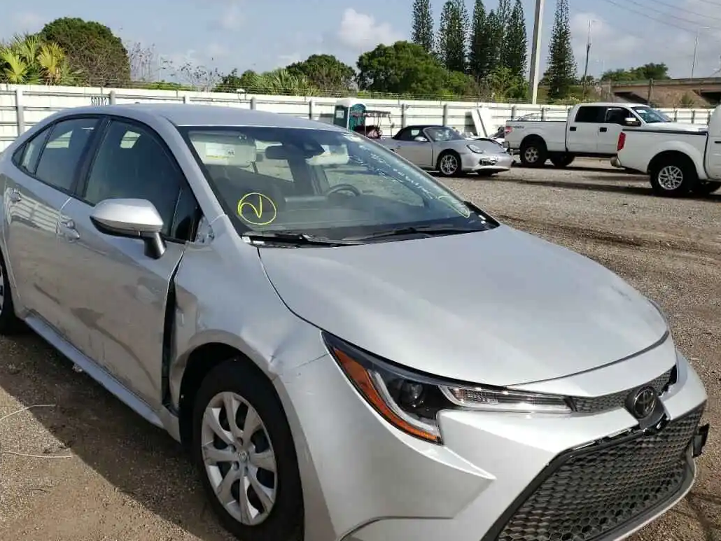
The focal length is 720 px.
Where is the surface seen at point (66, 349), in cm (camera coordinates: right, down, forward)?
(-156, 42, 380)

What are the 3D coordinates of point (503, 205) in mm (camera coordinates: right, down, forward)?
(2378, -1083, 12083)

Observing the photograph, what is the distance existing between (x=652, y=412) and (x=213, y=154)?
209 centimetres

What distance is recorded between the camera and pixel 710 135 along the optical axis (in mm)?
13636

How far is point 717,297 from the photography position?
6.36 metres

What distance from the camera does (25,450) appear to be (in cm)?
333

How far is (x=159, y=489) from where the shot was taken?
304 centimetres

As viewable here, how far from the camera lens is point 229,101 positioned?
2368cm

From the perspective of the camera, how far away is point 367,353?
7.27ft

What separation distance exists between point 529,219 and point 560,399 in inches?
338

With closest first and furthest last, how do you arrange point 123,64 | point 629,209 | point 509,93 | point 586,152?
point 629,209
point 586,152
point 123,64
point 509,93

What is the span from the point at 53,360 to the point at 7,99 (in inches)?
678

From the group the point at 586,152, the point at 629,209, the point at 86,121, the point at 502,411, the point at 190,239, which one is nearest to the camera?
the point at 502,411

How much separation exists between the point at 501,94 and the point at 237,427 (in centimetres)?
4587

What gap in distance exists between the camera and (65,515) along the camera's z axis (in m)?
2.85

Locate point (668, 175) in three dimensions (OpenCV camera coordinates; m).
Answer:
(5.94, -1.83, 14.06)

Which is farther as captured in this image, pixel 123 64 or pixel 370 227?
pixel 123 64

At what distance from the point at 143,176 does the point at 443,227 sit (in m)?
1.42

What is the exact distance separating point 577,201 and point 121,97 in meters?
14.7

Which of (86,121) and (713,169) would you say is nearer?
(86,121)

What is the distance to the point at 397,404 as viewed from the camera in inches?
84.6

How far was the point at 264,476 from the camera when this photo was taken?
251 cm
